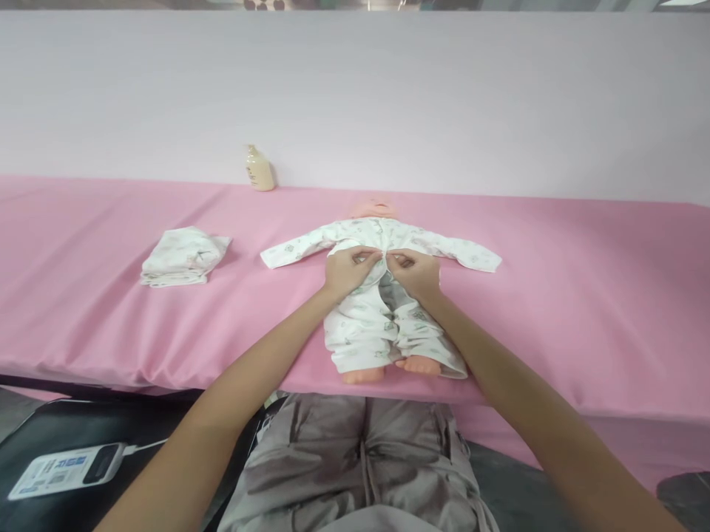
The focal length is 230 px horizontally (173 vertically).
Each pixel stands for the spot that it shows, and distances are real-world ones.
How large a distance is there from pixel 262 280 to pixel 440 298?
0.315 m

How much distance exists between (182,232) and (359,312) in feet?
1.473

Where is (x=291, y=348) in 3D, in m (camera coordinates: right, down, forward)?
(-0.078, 0.134, 0.282)

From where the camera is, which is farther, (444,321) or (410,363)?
(444,321)

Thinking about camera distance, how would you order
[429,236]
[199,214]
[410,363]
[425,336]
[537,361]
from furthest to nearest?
[199,214], [429,236], [537,361], [425,336], [410,363]

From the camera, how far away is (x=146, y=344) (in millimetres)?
317

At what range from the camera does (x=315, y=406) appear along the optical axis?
0.421m

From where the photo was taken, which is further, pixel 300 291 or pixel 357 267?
pixel 300 291

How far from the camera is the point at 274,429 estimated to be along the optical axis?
1.339 ft

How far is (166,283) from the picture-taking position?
415 millimetres

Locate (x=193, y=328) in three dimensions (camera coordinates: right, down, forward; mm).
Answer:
(-244, 124, 340)

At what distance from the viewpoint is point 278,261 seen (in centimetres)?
45.9

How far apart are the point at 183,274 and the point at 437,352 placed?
0.461m

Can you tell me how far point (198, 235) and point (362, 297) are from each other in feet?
1.311

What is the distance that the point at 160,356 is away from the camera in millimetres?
303

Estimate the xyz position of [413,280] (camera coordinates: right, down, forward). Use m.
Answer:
(0.082, 0.027, 0.324)

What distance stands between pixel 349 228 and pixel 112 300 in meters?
0.446

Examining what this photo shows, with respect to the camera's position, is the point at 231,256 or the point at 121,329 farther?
the point at 231,256

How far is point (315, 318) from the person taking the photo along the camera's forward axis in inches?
11.98

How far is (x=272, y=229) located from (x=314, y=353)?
1.461 ft

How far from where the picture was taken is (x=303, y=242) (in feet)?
1.529

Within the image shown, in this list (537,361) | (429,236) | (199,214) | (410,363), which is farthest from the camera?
(199,214)

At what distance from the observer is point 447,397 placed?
28.4cm
